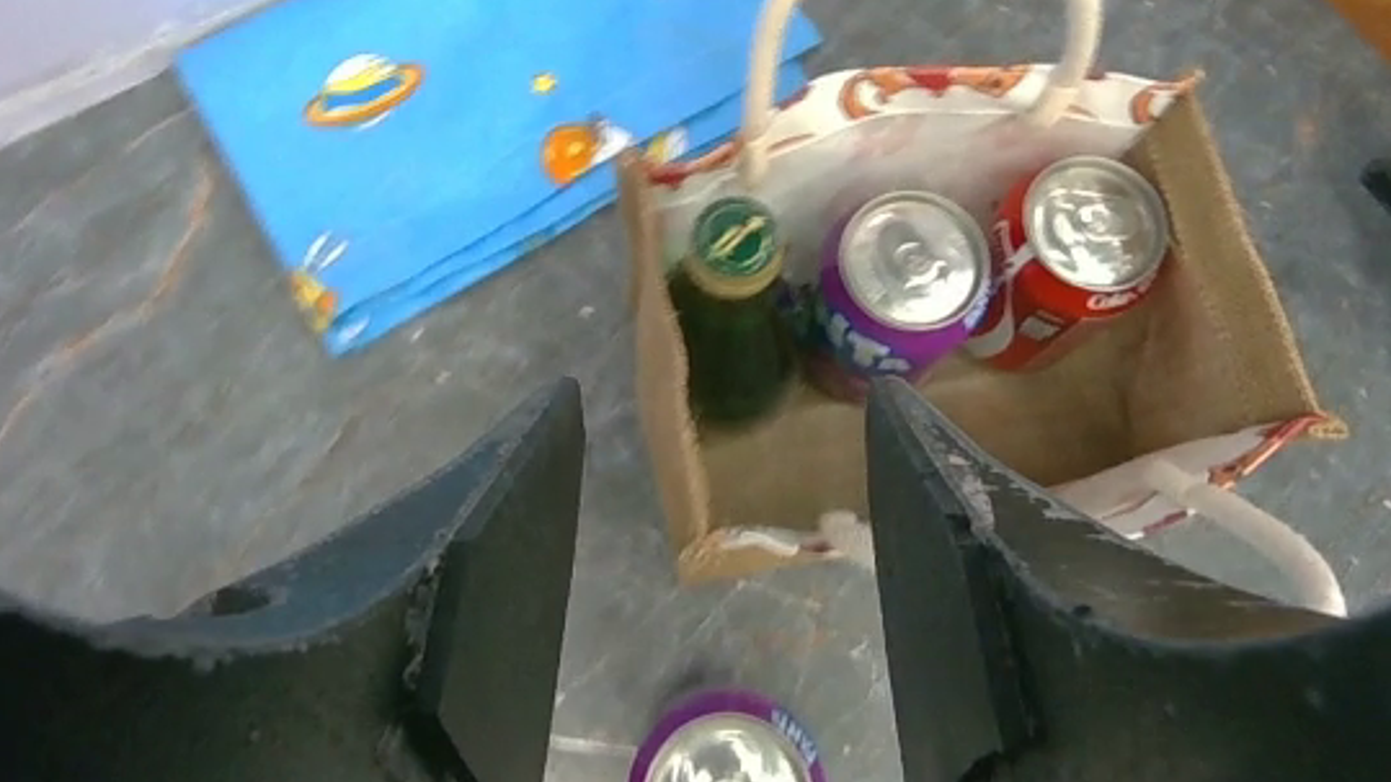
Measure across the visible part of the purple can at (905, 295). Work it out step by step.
Actual size: about 6.2 cm
Endpoints: (820, 288), (987, 303)
Apparent size = sqrt((987 - 820)^2 + (303 - 288)^2) = 168 px
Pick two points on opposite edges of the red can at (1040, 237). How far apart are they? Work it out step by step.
Actual size: about 5.8 cm
Endpoints: (1010, 192), (1096, 321)
Apparent size = sqrt((1096 - 1010)^2 + (321 - 192)^2) = 155 px
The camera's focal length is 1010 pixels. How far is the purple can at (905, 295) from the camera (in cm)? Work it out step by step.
Distance = focal length * actual size / apparent size = 1010 * 6.2 / 168 = 37.3 cm
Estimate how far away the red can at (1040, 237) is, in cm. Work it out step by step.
Distance = focal length * actual size / apparent size = 1010 * 5.8 / 155 = 37.8 cm
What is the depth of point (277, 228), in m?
0.469
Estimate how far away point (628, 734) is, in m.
0.419
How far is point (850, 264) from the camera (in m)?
0.369
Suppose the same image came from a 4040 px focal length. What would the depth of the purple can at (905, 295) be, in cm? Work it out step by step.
Distance = focal length * actual size / apparent size = 4040 * 6.2 / 168 = 149.1 cm
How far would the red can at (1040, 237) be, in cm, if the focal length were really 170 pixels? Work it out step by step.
Distance = focal length * actual size / apparent size = 170 * 5.8 / 155 = 6.4 cm
